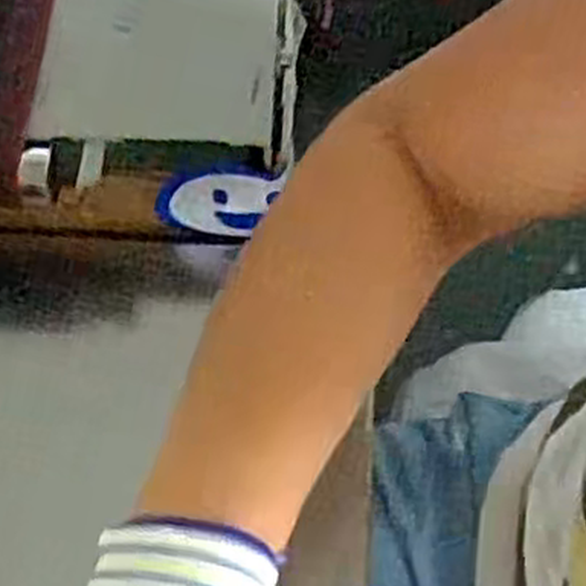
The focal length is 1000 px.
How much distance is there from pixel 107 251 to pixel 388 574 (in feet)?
0.788

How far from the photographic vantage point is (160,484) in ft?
1.147

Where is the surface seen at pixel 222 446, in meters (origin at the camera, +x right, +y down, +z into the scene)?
(-0.025, 0.054, 0.357)

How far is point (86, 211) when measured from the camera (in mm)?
551

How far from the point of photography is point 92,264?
58.6 cm

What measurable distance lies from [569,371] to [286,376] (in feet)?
1.330

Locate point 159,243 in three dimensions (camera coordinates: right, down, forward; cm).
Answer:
(-7.7, -2.9, 57.3)

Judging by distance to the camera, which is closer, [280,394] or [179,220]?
[280,394]

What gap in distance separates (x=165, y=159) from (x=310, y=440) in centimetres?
20.9

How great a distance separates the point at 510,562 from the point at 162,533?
11.52 inches

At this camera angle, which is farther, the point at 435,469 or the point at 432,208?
the point at 435,469

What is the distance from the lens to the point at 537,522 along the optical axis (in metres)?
0.506

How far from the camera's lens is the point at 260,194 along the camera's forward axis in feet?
1.744

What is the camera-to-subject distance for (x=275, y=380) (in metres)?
0.364

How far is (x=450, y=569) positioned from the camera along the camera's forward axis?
56.4 cm

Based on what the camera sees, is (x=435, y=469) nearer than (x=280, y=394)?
No

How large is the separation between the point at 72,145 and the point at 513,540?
309 millimetres

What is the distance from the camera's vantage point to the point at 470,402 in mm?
646

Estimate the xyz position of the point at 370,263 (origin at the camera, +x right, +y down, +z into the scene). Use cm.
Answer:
(2.8, -1.1, 36.6)

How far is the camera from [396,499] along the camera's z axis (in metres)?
0.577

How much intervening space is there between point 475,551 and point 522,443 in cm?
6.5
